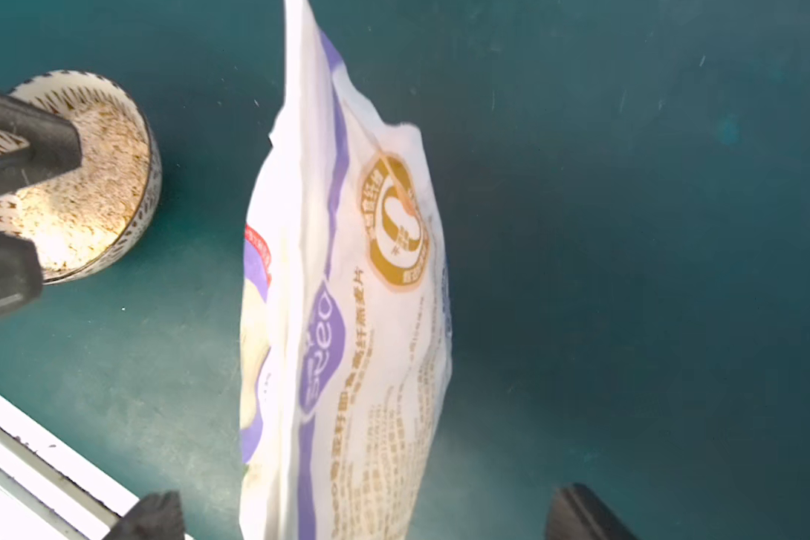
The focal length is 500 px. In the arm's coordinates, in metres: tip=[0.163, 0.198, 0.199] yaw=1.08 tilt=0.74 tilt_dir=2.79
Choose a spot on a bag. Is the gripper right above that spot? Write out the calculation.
Bag: pixel (346, 334)
Spot straight below the gripper: (369, 493)
Gap right in the picture ≈ -0.004 m
Gap up in the picture ≈ 0.037 m
Picture right, in the arm's axes = (cos(yaw), sin(yaw)) = (cos(1.08), sin(1.08)) = (0.471, 0.882)
Picture up, in the arm's axes = (-sin(yaw), cos(yaw)) = (-0.882, 0.471)
Move = gap right × picture right + gap up × picture up = -0.004 × (0.471, 0.882) + 0.037 × (-0.882, 0.471) = (-0.035, 0.014) m
Target = tip + move = (0.163, 0.198) + (-0.035, 0.014) = (0.128, 0.212) m
Distance to move = √((-0.035)² + 0.014²) = 0.038 m
Lined up (within 0.02 m)? 0.038 ≥ 0.02, so no
